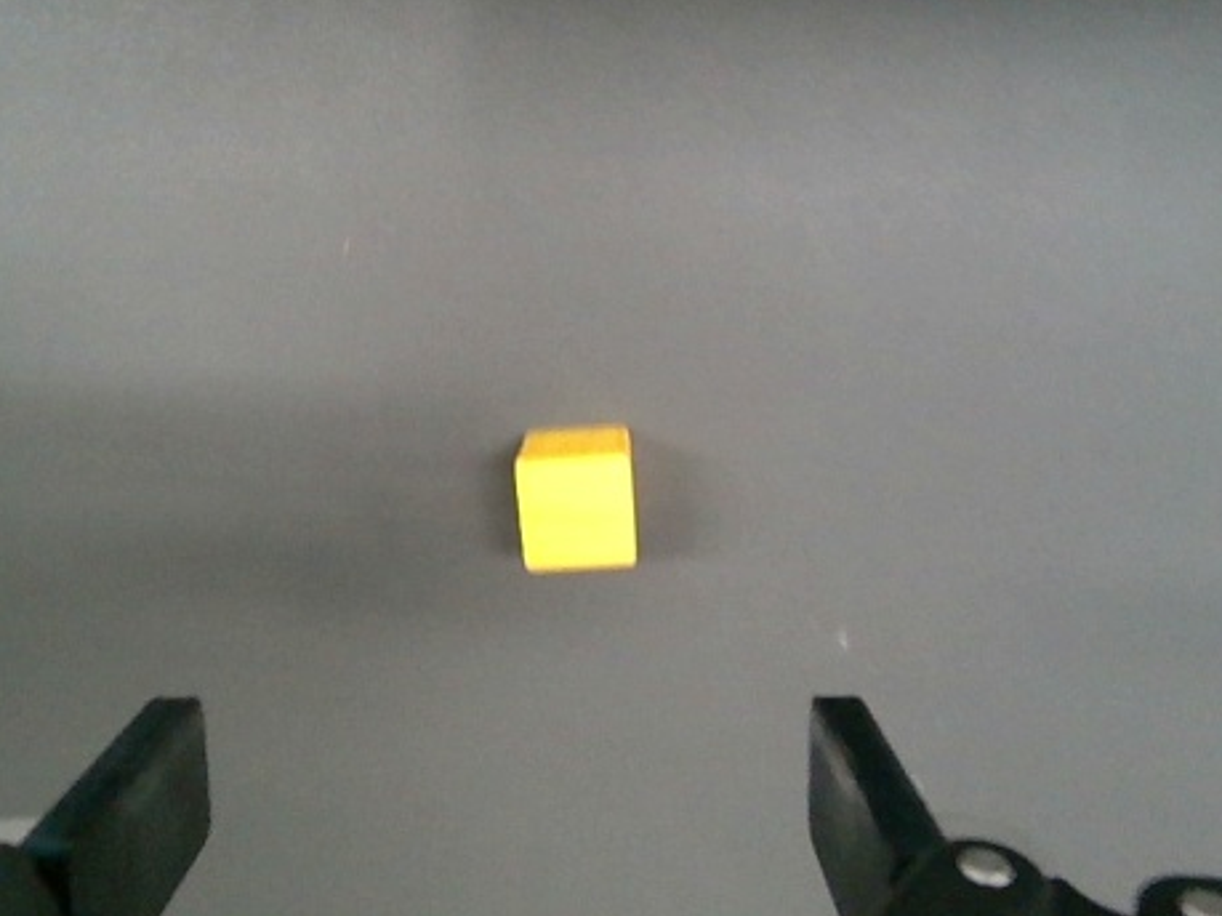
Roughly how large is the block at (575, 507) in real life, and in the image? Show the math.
True size ~ 6.6 cm
Edges: (571, 430), (580, 571)
Apparent size = sqrt((580 - 571)**2 + (571 - 430)**2) = 141 px
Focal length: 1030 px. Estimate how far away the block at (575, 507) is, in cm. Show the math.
Depth = focal length * true size / apparent size = 1030 * 6.6 / 141 = 48.2 cm
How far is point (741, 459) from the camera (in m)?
0.50
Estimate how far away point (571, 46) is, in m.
0.47
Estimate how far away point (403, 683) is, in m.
0.53
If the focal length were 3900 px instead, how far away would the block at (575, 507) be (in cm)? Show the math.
Depth = focal length * true size / apparent size = 3900 * 6.6 / 141 = 182.6 cm
